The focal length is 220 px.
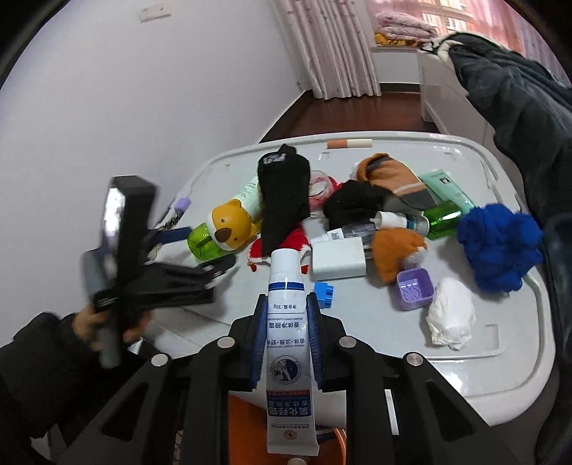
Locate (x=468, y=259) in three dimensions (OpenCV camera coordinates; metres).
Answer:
(0.176, 0.011, 0.162)

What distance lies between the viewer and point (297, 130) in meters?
1.350

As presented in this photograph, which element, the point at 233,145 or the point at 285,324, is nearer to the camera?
the point at 285,324

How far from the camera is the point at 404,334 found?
0.165 metres

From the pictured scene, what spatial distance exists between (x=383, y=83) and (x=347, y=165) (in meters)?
1.767

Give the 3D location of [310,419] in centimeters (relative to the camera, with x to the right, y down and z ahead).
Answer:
(1.1, 8.3, 8.3)

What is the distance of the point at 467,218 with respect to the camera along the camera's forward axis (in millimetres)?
154

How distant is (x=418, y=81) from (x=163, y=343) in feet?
7.264

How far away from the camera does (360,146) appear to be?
0.343 meters

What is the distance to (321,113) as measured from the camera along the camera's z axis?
143.5 cm

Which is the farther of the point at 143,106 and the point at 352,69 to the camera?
the point at 352,69

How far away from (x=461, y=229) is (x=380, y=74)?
75.07 inches

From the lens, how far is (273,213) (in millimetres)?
244

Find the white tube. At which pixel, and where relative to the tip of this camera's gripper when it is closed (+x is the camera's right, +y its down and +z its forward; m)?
[288, 343], offset (-0.001, 0.011, -0.027)

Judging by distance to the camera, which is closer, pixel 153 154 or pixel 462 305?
pixel 462 305

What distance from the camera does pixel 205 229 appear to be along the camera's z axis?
271mm

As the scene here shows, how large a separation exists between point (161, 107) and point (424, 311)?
885mm

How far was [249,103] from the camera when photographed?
0.997 m
